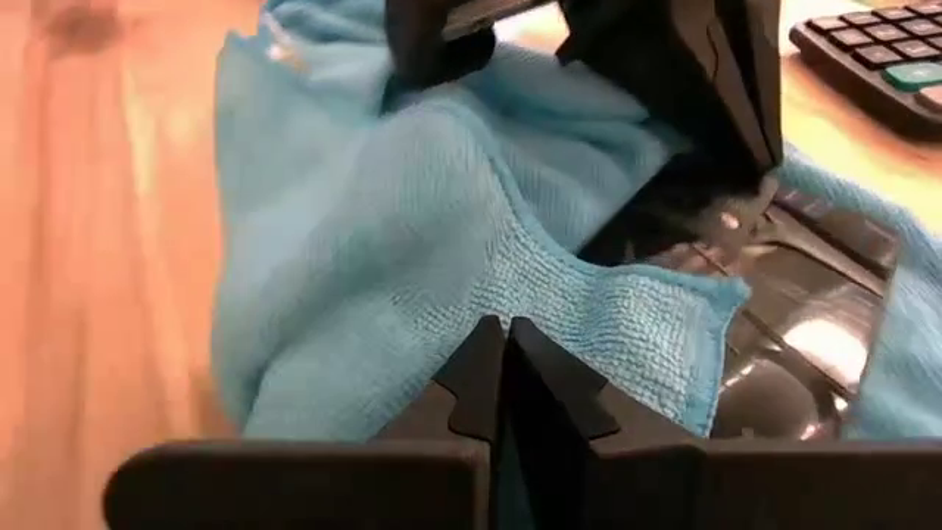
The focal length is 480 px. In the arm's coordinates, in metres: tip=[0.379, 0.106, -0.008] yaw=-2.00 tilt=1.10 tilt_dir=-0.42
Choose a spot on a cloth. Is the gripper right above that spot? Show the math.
Cloth: at (604, 331)
Spot straight below the gripper: (514, 351)
Offset right in the image: about 0.020 m
Offset up in the image: about 0.002 m
Image right, in the arm's axes = (cos(yaw), sin(yaw)) = (cos(-2.00), sin(-2.00)) = (-0.416, -0.909)
Image up, in the arm's axes = (-sin(yaw), cos(yaw)) = (0.909, -0.416)
Move = offset right * image right + offset up * image up = 0.020 * (-0.416, -0.909) + 0.002 * (0.909, -0.416) = (-0.007, -0.019) m
Target = tip + move = (0.379, 0.106) + (-0.007, -0.019) = (0.372, 0.087) m
Length of the move = sqrt((-0.007)^2 + (-0.019)^2) = 0.02025 m
Lined up (within 0.02 m)? 0.02025 >= 0.02, so no
